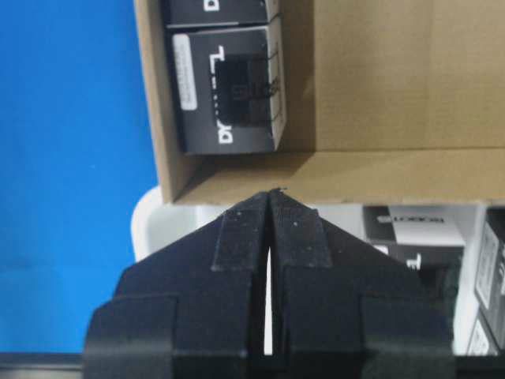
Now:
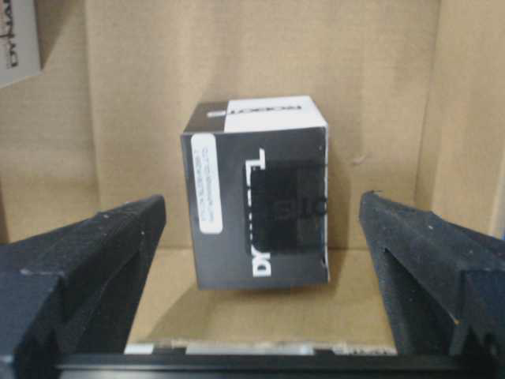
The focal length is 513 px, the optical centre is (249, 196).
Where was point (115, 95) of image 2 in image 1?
[335, 27]
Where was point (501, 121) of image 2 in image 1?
out of view
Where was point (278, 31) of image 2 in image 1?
out of view
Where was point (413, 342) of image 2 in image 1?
on the gripper
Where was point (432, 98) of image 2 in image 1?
out of view
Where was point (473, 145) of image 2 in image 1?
out of view
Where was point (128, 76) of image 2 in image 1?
[346, 11]
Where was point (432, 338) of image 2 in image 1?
on the gripper
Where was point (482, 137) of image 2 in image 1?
out of view
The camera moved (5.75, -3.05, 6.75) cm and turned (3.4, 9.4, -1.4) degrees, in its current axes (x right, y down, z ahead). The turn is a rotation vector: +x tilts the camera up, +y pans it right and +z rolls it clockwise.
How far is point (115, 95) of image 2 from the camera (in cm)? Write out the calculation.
In image 1: (335, 27)
Lens distortion: small
Corrected for the turn = (335, 27) rotated by (-3.4, -9.4, 1.4) degrees = (253, 63)
Disparity in x = 253 − 115 = 138 px
Pixels from centre = 253 − 249 = 4 px
Depth = (focal length × move right − pixels from centre × move ahead) ÷ disparity = (513 × 5.75 − 4 × 6.75) ÷ 138 = (2949.75 − 27) ÷ 138 = 2922.75 ÷ 138 = 21.2 cm
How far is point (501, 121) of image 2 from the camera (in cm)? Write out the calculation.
In image 1: out of view, so can't triangulate
Depth by eye ≈ 14.9 cm
